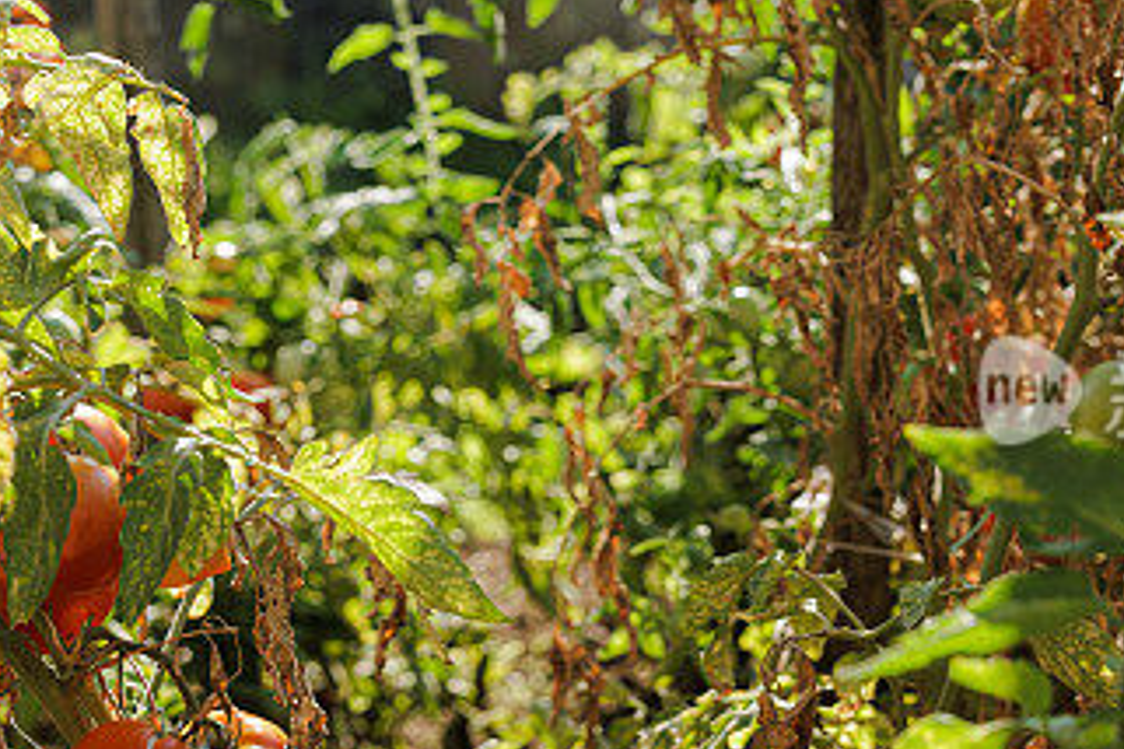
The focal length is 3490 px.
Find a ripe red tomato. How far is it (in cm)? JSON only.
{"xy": [75, 565], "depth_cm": 162.8}
